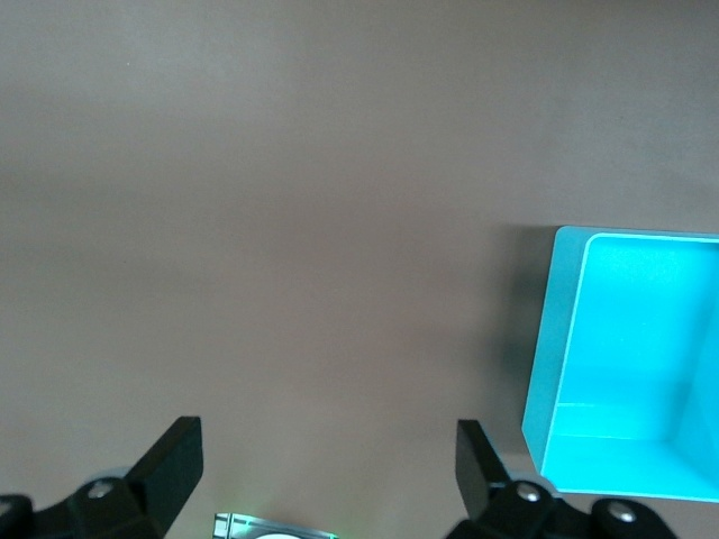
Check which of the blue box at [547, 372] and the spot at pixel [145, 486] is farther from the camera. The blue box at [547, 372] is the farther one.
